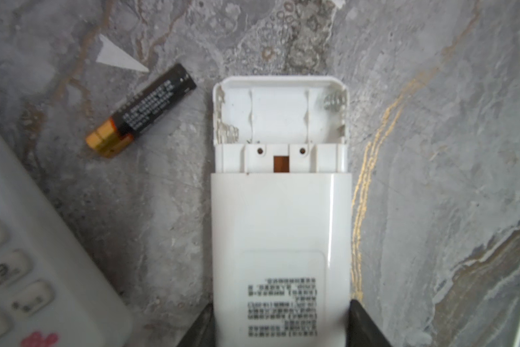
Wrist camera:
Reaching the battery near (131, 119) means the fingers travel 5.4 cm to the left, 7.2 cm up and 2.3 cm forward.
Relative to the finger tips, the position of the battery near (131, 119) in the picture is higher.
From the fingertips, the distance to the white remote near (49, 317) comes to 7.6 cm.
